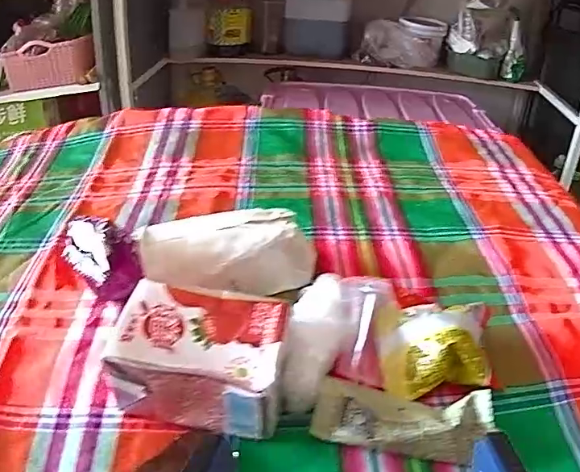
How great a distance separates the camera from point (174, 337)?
19.7 centimetres

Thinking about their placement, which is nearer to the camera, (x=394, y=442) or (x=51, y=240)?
(x=394, y=442)

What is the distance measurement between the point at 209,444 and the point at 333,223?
23.5cm

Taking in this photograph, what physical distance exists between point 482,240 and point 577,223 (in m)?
0.103

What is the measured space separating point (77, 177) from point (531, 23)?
128.7 cm

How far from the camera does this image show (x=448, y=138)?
1.456 ft

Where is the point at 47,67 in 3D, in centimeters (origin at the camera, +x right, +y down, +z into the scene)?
(-51.9, -37.1, 92.5)

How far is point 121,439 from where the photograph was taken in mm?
191

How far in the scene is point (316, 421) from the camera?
191 mm

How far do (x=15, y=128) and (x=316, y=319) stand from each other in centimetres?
114.3

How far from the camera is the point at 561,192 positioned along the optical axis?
0.390 meters

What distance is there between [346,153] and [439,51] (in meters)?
0.926

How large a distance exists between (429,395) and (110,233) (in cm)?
17.6

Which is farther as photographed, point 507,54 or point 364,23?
point 364,23

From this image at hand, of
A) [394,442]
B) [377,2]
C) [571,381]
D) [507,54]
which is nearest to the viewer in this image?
[394,442]

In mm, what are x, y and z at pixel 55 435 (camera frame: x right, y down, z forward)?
(-107, 83, 191)

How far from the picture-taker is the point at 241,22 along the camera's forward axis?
1160 mm

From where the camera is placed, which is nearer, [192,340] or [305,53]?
[192,340]

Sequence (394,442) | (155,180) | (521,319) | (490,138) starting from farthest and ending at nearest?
(490,138) → (155,180) → (521,319) → (394,442)

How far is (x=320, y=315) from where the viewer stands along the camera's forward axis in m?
0.219

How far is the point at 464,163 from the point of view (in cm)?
41.4

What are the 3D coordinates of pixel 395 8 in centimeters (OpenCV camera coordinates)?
(26.8, -63.7, 124.9)

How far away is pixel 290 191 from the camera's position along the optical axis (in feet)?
1.206
